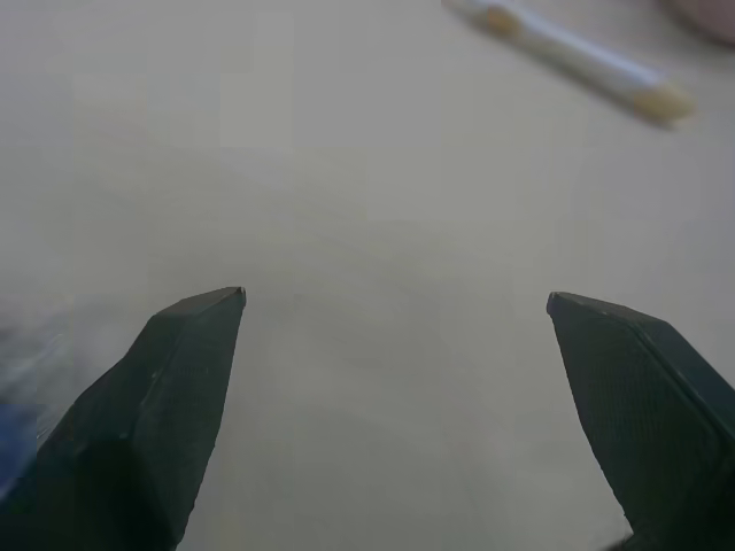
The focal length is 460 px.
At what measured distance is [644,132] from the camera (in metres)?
0.209

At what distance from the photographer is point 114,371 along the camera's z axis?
0.208 ft

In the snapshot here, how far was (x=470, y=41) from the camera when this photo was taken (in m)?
0.227

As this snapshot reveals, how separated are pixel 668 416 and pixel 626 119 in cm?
19.3

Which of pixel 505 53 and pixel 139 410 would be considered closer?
pixel 139 410

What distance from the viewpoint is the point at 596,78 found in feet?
0.728

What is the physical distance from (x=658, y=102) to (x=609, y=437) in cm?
20.2

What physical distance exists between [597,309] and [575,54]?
0.636 ft

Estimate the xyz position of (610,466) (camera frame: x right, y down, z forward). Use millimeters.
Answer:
(41, 32, 75)

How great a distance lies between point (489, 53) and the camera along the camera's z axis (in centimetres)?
22.4

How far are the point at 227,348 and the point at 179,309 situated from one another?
16 mm

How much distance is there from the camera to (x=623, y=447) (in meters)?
0.072

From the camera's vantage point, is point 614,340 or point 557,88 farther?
point 557,88

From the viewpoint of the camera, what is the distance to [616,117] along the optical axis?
0.693 ft

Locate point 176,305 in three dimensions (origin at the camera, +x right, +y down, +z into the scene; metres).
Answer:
(-0.034, 0.005, 0.081)

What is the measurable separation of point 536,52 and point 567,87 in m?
0.028

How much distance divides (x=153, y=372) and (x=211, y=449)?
0.91 inches

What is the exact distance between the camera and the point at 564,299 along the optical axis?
94 millimetres

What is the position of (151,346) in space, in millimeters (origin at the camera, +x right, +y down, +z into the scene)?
(-32, 10, 67)

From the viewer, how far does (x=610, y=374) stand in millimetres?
76

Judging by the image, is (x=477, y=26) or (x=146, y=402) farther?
(x=477, y=26)
